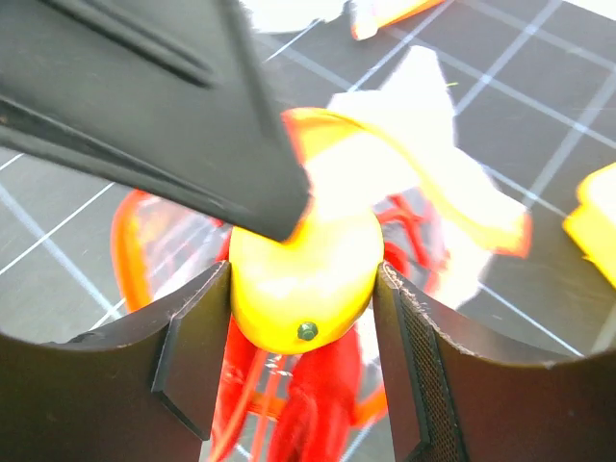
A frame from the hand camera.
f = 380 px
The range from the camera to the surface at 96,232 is 0.344 m.
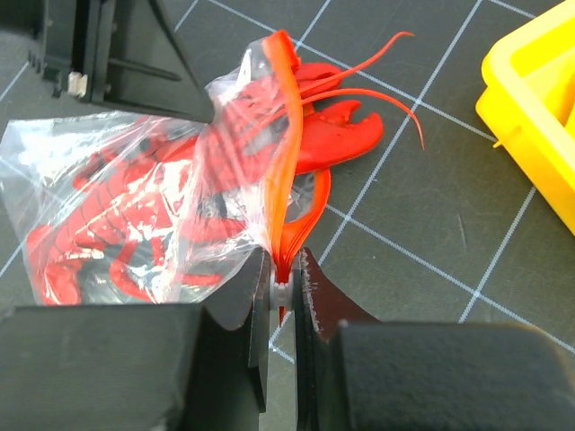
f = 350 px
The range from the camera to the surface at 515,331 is 0.033 m.
